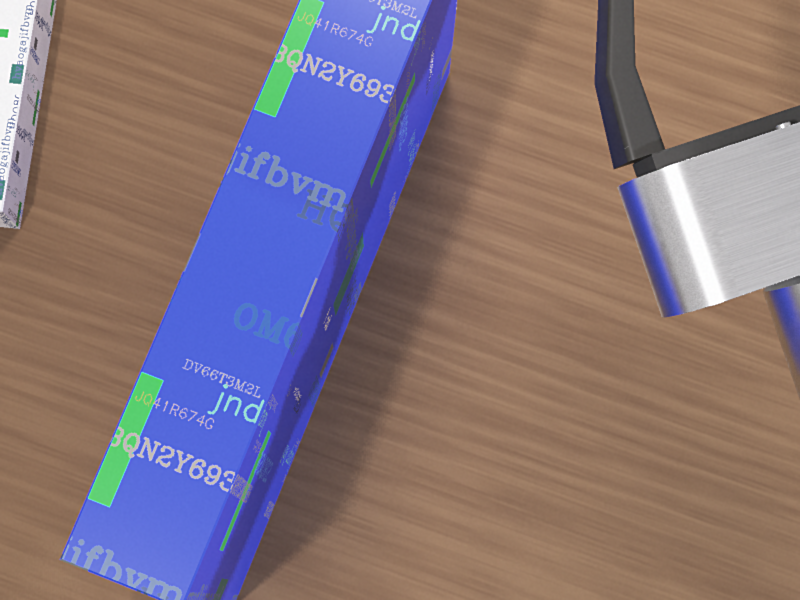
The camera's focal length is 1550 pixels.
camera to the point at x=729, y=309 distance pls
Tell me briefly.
Around 82.3 centimetres.

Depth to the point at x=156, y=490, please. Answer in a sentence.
It's about 60.7 centimetres away.

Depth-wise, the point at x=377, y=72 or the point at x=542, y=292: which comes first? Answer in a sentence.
The point at x=377, y=72 is the nearer one.

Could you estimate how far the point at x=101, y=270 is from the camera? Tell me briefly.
Looks like 82.6 centimetres.

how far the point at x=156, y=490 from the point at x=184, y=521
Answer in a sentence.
It comes to 1.7 centimetres.

